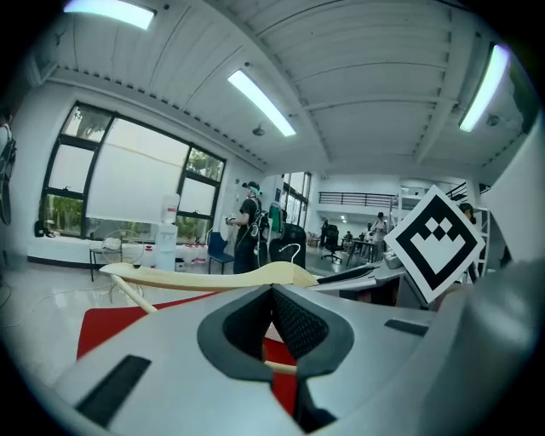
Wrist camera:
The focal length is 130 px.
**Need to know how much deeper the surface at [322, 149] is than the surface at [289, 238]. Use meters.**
Roughly 1.21 m

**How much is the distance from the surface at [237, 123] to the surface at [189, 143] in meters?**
Roughly 1.16 m

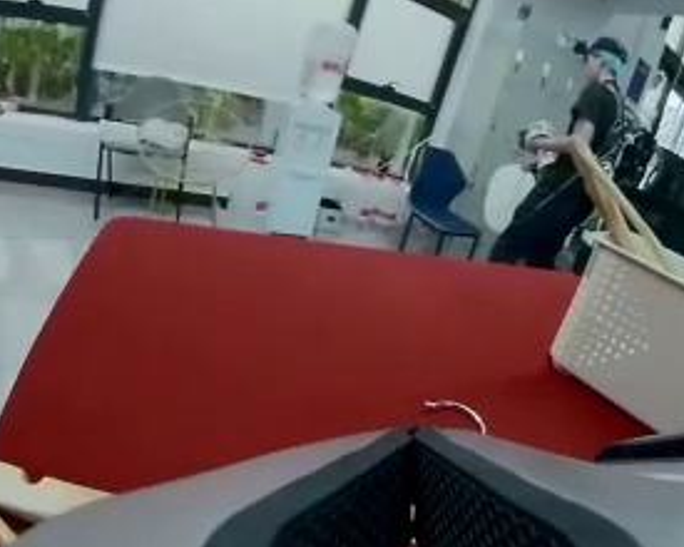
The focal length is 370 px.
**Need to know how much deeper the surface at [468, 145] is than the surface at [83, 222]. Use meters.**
Roughly 0.57 m

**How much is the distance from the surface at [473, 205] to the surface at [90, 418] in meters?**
Roughly 2.78 m

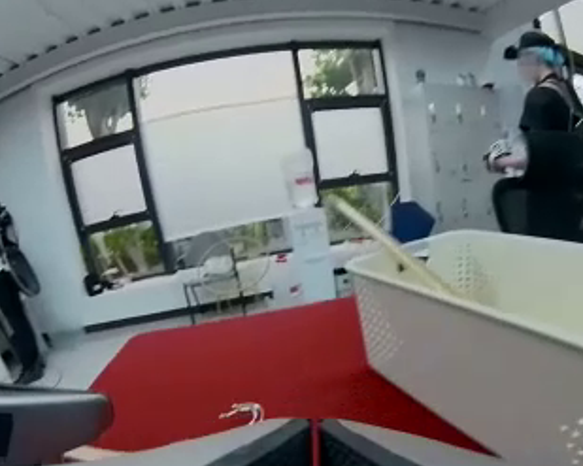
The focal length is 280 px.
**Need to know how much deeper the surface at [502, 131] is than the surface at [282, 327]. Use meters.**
Roughly 1.84 m

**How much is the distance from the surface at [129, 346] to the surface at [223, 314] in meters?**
Roughly 2.23 m

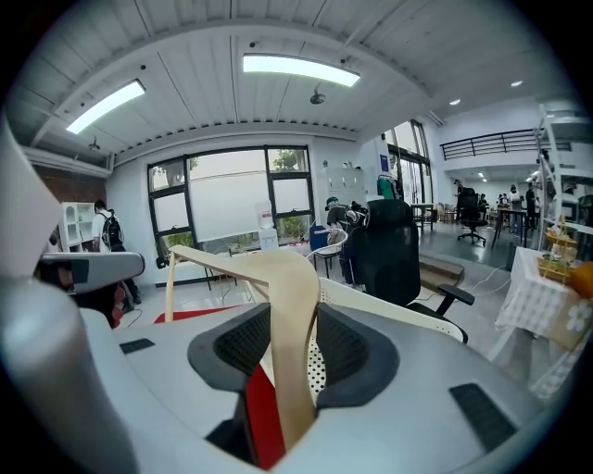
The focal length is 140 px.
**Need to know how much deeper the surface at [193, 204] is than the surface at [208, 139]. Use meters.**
Roughly 0.34 m

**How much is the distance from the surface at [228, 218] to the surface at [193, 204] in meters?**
Roughly 0.81 m

